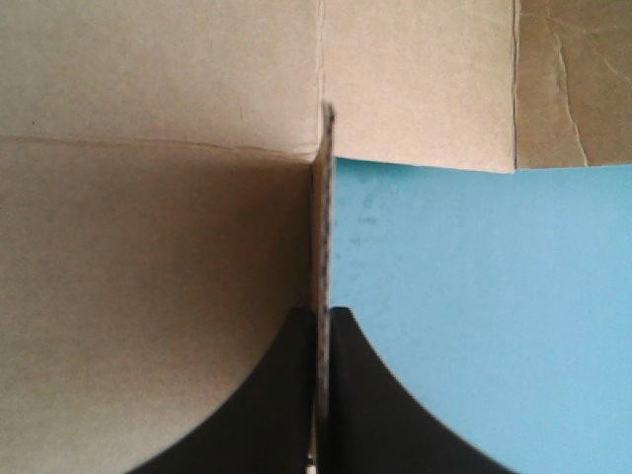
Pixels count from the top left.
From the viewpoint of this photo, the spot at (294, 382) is 3.3 in away.
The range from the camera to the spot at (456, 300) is 9.8 in.
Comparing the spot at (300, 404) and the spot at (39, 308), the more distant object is the spot at (39, 308).
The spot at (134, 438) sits 6.8 in from the camera.
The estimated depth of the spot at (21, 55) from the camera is 6.1 in.
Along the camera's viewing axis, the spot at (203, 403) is 7.2 in out.
